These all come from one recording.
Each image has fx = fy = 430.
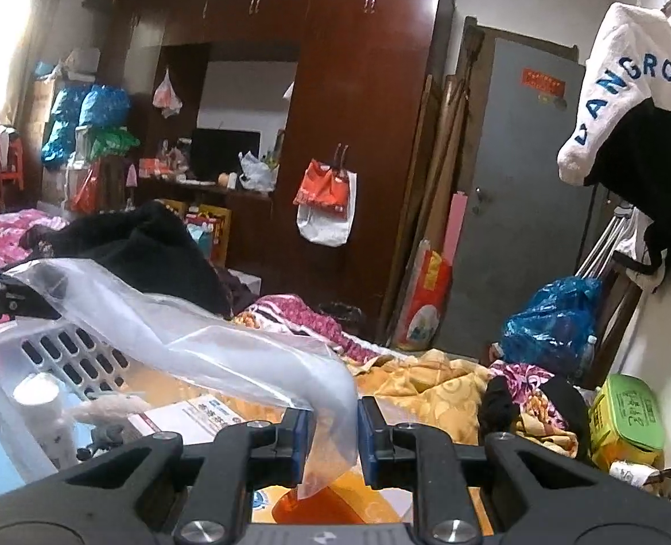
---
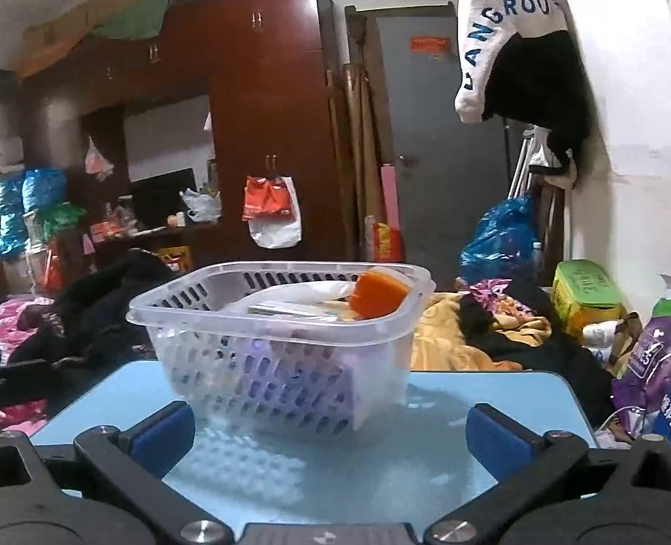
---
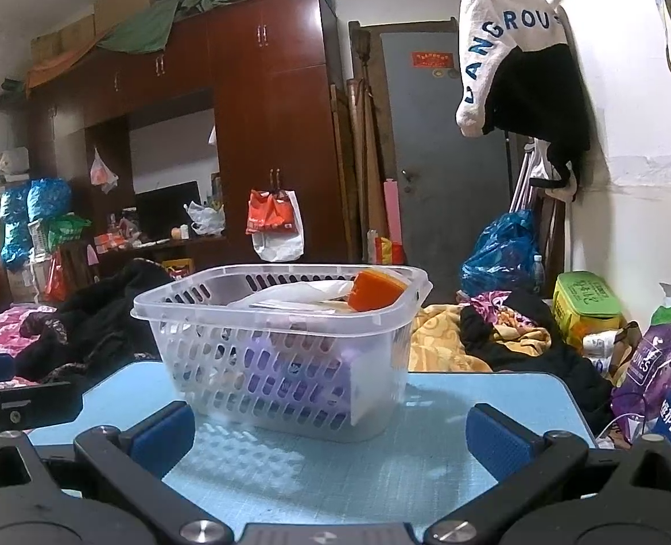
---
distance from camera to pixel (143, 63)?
Approx. 264 centimeters.

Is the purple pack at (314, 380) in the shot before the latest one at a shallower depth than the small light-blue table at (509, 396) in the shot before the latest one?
Yes.

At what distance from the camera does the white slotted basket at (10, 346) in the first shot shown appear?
Approx. 23 centimeters.

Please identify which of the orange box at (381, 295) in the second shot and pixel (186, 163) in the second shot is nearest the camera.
The orange box at (381, 295) in the second shot.

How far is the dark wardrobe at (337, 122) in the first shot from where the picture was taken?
Approx. 236 centimeters.

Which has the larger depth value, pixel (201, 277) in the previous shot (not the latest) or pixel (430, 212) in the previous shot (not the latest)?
Pixel (430, 212) in the previous shot (not the latest).

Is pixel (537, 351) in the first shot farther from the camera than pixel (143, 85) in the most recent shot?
No.

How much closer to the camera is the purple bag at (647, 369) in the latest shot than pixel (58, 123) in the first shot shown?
189 centimeters.

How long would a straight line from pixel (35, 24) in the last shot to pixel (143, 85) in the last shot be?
Approx. 184 centimeters.

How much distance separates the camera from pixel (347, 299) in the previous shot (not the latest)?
Approx. 41 centimeters.

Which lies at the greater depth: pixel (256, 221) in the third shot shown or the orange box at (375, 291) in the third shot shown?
Pixel (256, 221) in the third shot shown.

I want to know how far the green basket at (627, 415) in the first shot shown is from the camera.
Approx. 84 centimeters.

